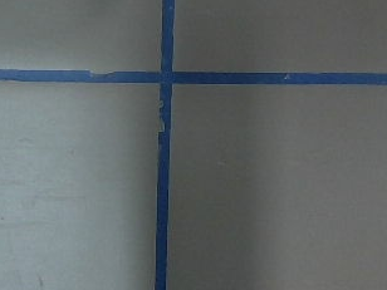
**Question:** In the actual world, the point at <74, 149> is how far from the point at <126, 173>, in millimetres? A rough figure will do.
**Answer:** 49

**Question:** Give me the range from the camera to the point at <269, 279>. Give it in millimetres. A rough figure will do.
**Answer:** 536

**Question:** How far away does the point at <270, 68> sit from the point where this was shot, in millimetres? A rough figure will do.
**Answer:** 504

